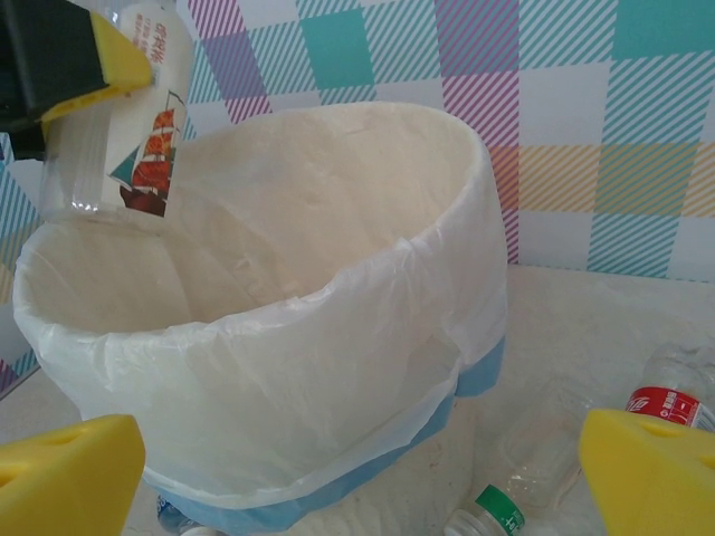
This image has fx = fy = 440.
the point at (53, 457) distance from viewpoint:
2.8 inches
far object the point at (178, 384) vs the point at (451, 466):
the point at (451, 466)
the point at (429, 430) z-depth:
8.8 inches
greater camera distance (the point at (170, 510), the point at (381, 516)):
the point at (170, 510)
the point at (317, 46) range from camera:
22.1 inches
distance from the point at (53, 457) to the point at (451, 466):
10.8 inches
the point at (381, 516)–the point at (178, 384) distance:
7.0 inches
